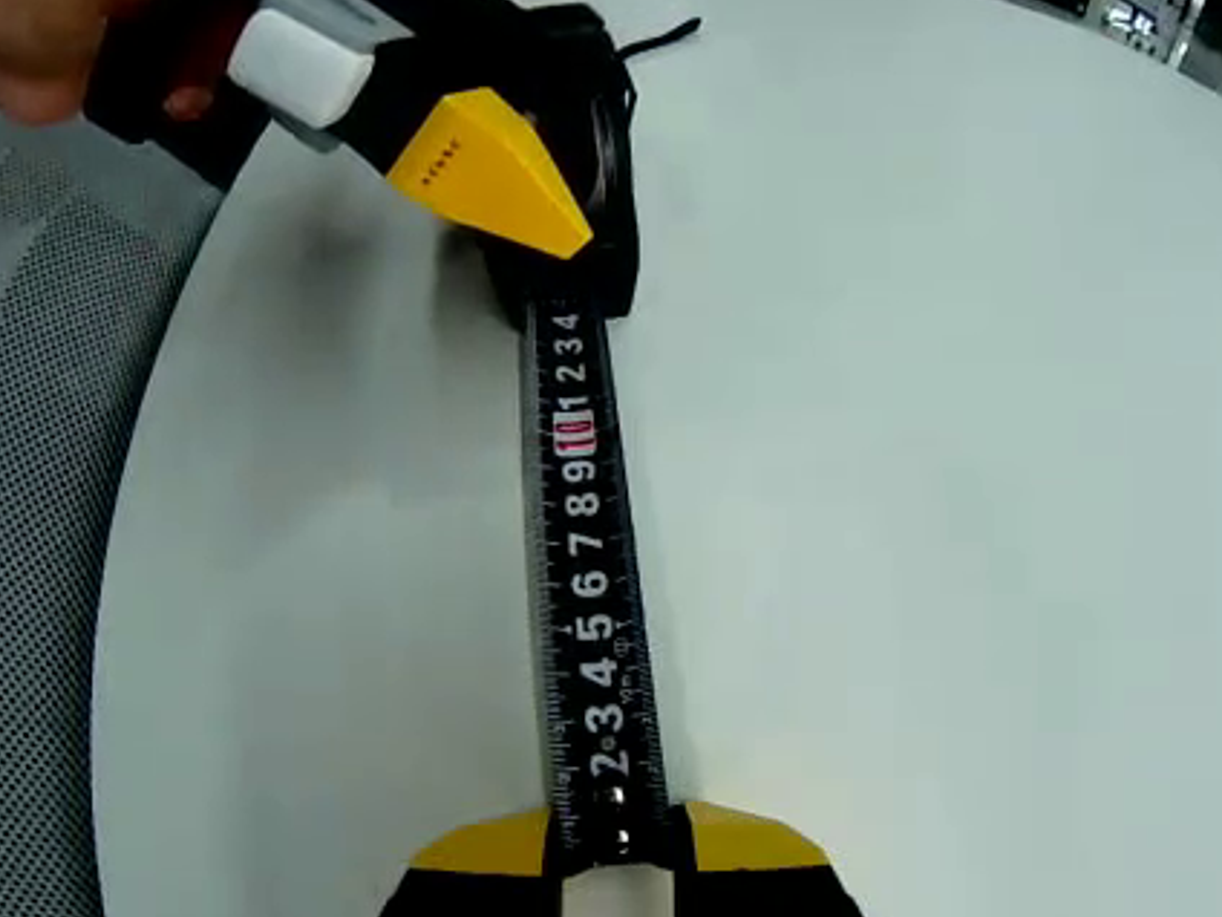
Estimate the camera's range to the black tape measure at (606, 788). Roughly is fine.

113 mm

How wide is the black tape measure at (606, 788) from the gripper's point of view? Roughly is fine.

23 mm

